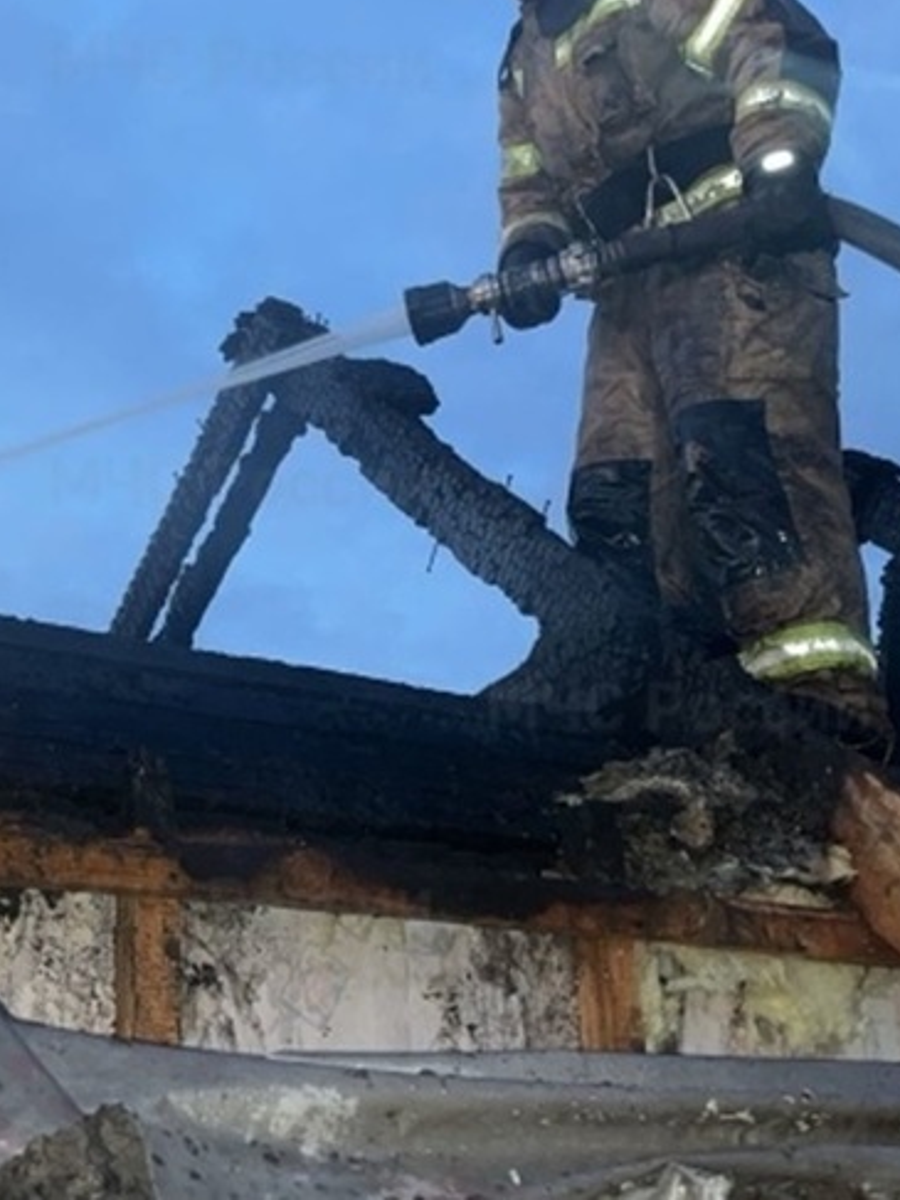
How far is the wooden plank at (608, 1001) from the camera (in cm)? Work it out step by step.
Endpoints: (604, 936), (611, 1051)
Actual span ≈ 19.0 cm
Span in the image = √((611 - 604)² + (1051 - 936)²) = 115 px
Focal length ≈ 2060 px
Distance from the camera = focal length × actual span / span in the image = 2060 × 19.0 / 115 = 340.3 cm
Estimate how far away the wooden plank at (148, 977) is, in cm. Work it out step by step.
Endpoints: (148, 894), (148, 1042)
Actual span ≈ 22.0 cm
Span in the image = 1042 - 894 = 148 px
Distance from the camera = focal length × actual span / span in the image = 2060 × 22.0 / 148 = 306.2 cm
